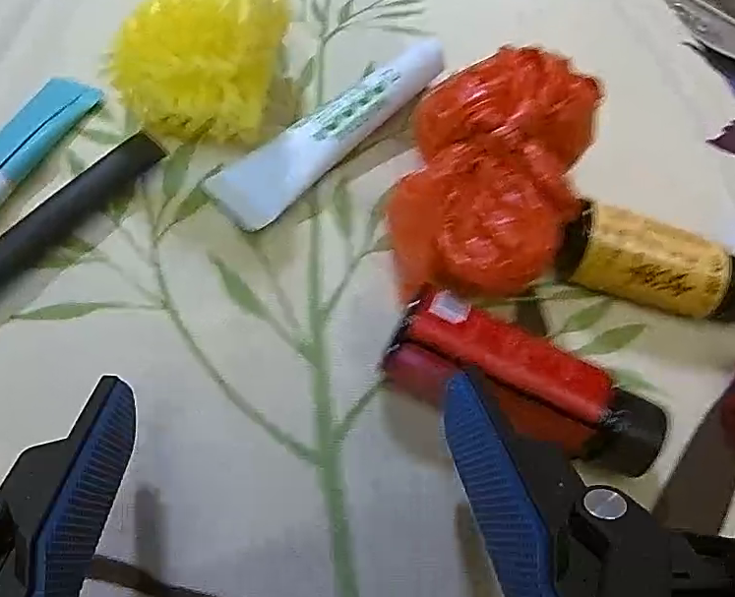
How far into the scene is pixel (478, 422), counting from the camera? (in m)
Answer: 0.105 m.
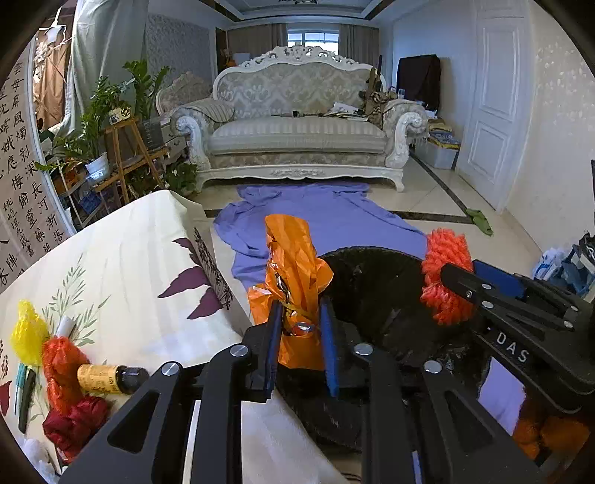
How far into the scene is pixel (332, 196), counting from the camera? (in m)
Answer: 1.523 m.
